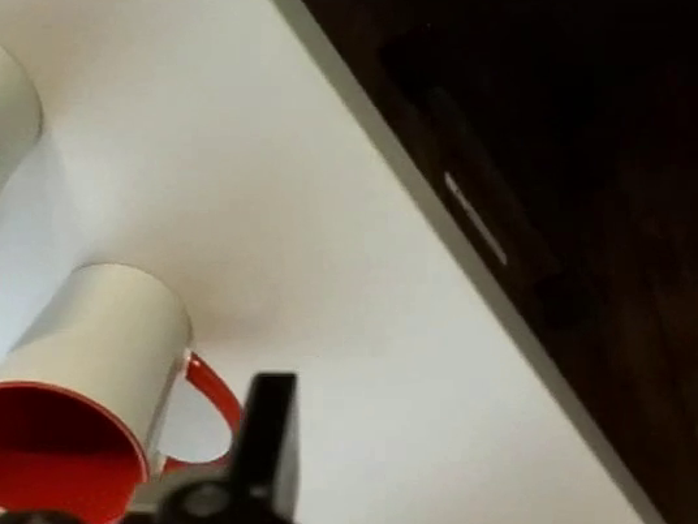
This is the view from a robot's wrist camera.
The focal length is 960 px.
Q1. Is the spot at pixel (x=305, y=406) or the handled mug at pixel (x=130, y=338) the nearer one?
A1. handled mug at pixel (x=130, y=338)

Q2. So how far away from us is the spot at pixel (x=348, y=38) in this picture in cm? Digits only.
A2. 53.1

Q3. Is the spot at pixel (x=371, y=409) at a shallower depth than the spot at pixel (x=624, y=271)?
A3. yes

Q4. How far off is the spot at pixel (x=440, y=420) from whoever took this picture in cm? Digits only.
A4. 54.0

